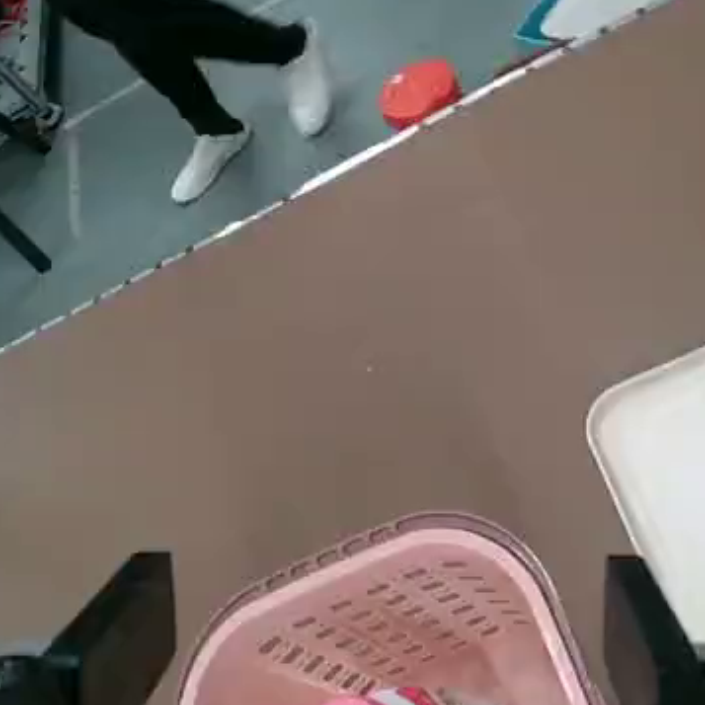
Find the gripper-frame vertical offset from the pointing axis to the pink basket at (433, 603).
Down 14.2 centimetres.
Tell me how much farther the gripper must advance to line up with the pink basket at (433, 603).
Approx. 25.6 centimetres.
